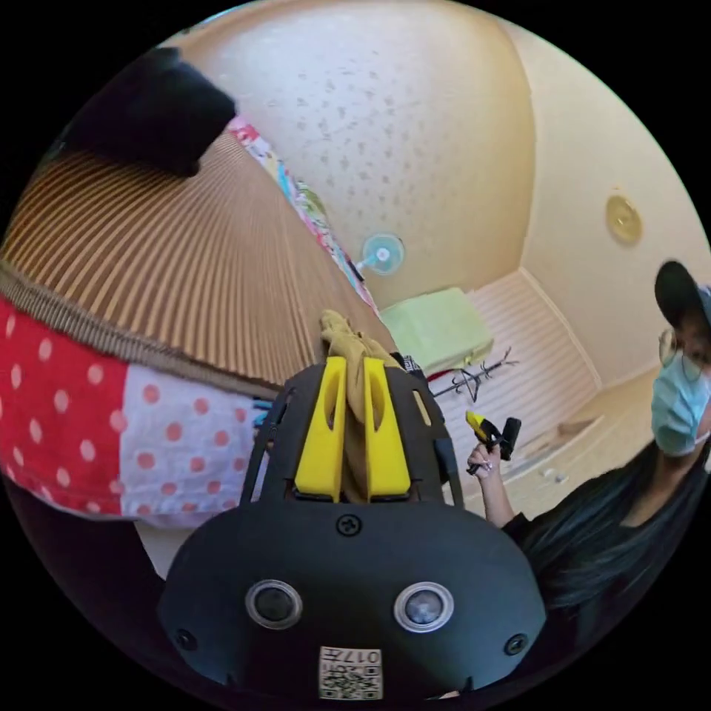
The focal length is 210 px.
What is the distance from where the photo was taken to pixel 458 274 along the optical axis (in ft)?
9.070

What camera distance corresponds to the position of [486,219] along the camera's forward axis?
6.408 feet

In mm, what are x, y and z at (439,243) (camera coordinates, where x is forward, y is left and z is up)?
(2215, -1000, 1465)

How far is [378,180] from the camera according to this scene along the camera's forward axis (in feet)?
4.702

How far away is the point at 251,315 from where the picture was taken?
230 millimetres

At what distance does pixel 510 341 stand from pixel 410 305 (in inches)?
65.76

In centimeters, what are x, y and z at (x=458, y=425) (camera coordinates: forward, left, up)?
(270.7, -143.6, -89.3)

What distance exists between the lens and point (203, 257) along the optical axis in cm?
18.1

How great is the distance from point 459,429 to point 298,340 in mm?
2988

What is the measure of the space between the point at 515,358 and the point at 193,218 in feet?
11.594

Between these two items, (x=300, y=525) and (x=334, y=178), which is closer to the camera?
(x=300, y=525)

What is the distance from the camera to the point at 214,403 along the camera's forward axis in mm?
134

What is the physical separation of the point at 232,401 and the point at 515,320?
3.752m

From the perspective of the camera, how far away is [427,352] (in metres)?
2.674

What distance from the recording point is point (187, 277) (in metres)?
0.151

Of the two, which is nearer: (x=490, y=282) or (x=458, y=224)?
(x=458, y=224)

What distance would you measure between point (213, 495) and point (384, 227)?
236.9 cm

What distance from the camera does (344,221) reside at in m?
1.739

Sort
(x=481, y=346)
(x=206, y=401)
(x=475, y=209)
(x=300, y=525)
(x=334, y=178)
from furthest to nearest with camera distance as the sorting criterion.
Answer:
(x=481, y=346), (x=475, y=209), (x=334, y=178), (x=206, y=401), (x=300, y=525)

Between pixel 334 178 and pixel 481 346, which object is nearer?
pixel 334 178

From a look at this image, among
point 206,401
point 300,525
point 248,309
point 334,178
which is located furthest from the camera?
point 334,178

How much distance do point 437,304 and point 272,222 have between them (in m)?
2.860

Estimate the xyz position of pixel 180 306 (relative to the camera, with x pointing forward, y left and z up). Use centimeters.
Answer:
(13.4, 14.9, 4.7)
